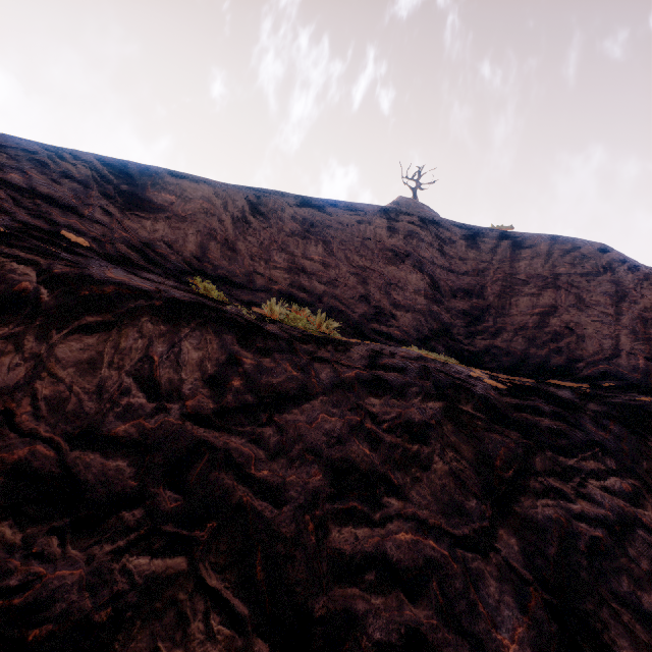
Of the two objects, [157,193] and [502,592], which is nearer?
[502,592]

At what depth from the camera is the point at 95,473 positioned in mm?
2406

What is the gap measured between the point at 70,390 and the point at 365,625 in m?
2.88

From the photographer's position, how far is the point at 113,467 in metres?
2.49

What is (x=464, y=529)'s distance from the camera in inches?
117

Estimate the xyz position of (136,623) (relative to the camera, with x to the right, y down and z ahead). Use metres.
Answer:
(-1.09, 1.71, 1.87)

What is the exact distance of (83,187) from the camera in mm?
5773

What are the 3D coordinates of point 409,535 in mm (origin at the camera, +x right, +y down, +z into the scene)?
(716, 1805, 2811)

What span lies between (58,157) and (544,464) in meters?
9.18

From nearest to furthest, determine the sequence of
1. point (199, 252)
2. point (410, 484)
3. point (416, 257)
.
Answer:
point (410, 484) → point (199, 252) → point (416, 257)

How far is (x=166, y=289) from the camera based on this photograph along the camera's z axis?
13.5 feet

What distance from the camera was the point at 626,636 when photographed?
255 centimetres

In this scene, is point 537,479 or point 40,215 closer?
point 537,479

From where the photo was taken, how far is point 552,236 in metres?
11.1

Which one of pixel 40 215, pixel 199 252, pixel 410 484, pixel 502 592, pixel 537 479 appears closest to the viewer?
pixel 502 592

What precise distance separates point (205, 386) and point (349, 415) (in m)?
1.63

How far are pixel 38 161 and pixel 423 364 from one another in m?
7.32

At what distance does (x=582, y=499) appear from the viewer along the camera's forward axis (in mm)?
3590

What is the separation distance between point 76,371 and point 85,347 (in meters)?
0.24

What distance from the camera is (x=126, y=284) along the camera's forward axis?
3.62 meters

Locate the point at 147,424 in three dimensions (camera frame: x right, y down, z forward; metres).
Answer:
(-1.56, 0.86, 2.84)

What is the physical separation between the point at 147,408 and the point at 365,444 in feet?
7.14

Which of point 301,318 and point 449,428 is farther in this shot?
point 301,318
